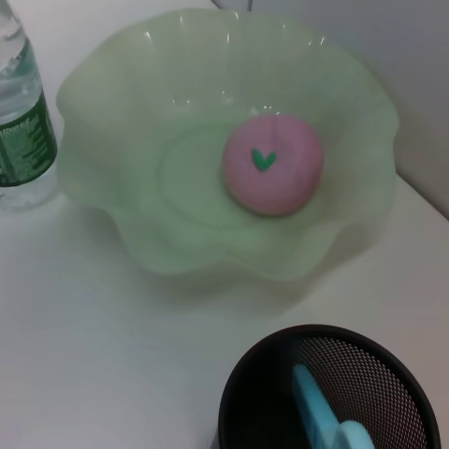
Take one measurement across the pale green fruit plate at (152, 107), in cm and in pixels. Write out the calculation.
Actual span ~ 19.9 cm
Edge pixels: (65, 135), (392, 151)
Apparent span = sqrt((392 - 65)**2 + (151 - 135)**2) = 327 px
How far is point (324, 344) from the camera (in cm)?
23.7
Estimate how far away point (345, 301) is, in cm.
35.2
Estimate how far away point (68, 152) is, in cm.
34.1
